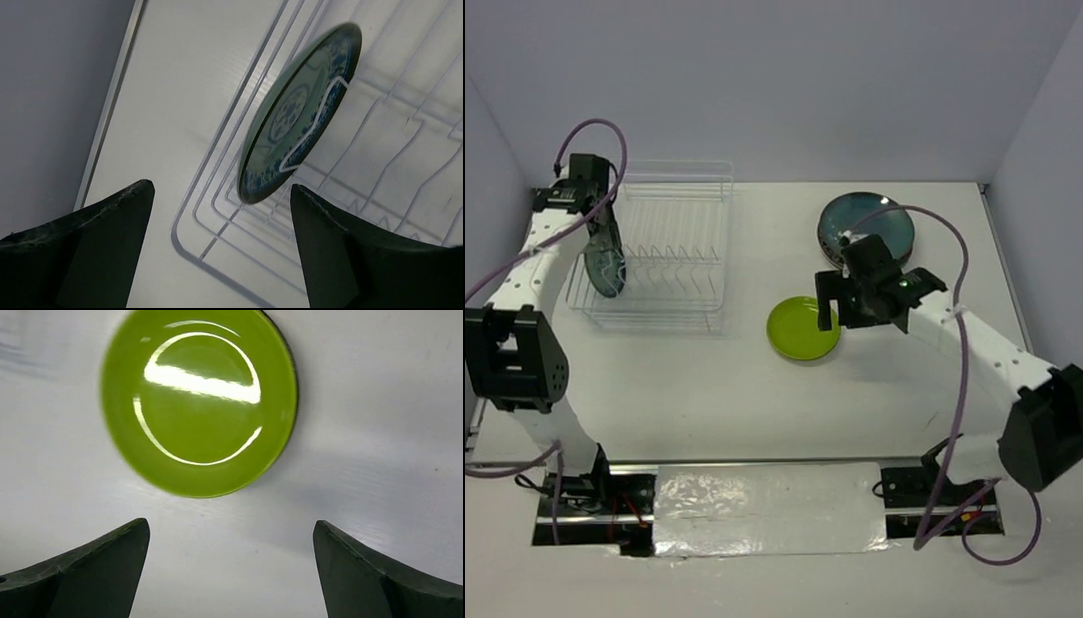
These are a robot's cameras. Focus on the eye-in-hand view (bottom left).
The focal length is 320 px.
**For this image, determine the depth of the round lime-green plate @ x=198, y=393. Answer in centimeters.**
25.5 cm.

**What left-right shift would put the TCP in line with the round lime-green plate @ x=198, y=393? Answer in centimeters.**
Left by 3.0 cm.

